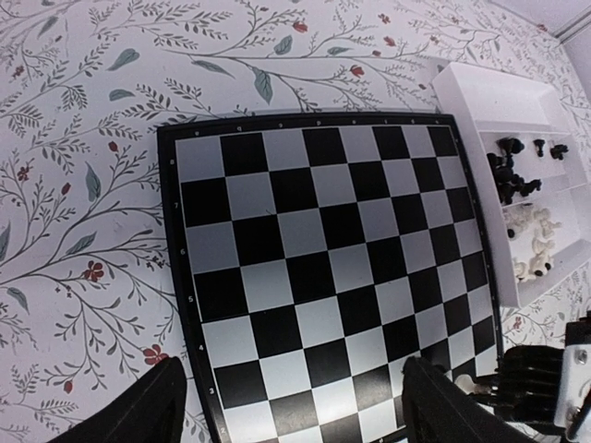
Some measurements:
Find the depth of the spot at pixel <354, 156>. About 24.4 centimeters from the camera.
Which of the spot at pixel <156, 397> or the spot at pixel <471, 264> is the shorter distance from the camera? The spot at pixel <156, 397>, I think.
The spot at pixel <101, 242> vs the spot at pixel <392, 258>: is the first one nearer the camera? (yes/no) Yes.
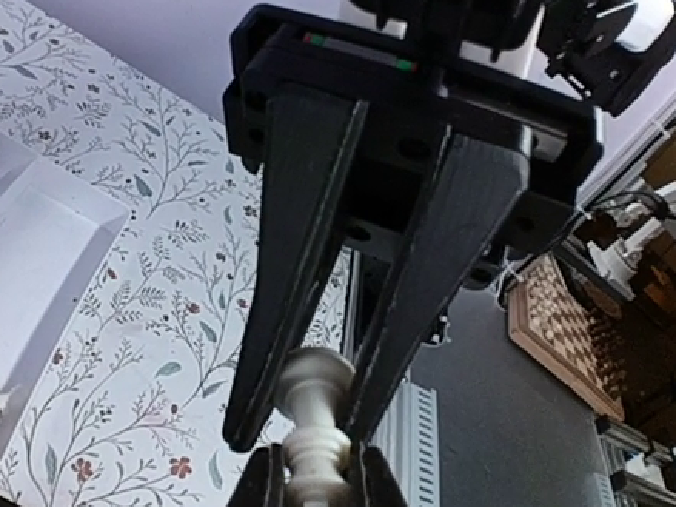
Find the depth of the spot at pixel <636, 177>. About 74.4 centimeters from the camera.
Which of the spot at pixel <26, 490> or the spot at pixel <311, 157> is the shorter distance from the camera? The spot at pixel <311, 157>, I think.
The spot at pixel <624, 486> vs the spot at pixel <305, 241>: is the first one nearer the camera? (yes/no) No.
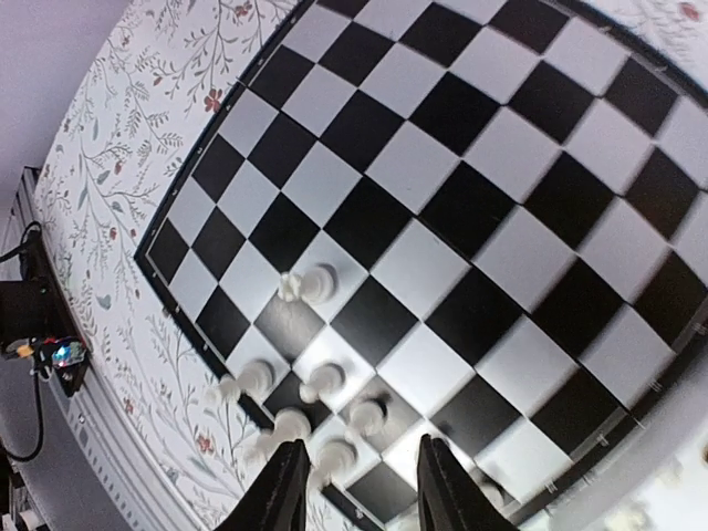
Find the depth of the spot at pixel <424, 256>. About 15.9 centimeters from the camera.
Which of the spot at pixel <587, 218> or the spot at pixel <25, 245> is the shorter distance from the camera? The spot at pixel <587, 218>, I think.
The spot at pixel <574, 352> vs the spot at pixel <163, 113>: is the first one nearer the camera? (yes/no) Yes.
